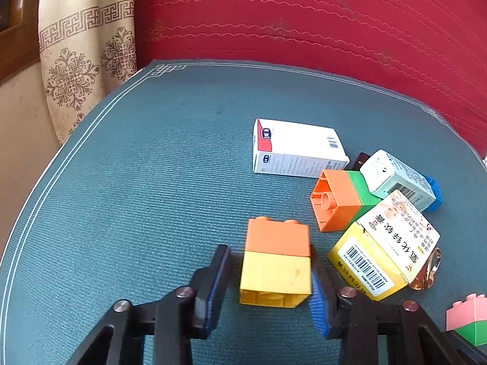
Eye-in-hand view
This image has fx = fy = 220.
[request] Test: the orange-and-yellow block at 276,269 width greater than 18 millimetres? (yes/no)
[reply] yes
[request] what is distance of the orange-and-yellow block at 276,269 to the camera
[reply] approx. 92 millimetres
